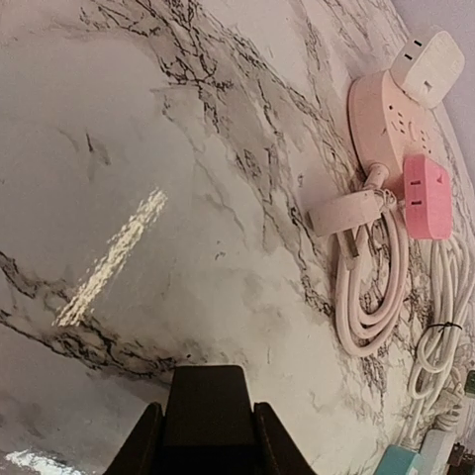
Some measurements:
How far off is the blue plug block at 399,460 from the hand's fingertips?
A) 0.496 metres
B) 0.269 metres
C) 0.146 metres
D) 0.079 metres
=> B
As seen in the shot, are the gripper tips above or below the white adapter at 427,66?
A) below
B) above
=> A
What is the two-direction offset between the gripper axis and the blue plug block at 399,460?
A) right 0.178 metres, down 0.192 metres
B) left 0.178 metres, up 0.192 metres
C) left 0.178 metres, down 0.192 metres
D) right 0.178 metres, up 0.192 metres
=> A
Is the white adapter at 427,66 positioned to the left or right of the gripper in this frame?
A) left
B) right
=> B
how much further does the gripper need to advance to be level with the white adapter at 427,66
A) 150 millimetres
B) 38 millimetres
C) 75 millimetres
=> A
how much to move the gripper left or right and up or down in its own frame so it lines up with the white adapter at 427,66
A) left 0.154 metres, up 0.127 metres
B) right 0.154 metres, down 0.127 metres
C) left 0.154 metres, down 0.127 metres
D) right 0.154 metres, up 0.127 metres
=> D
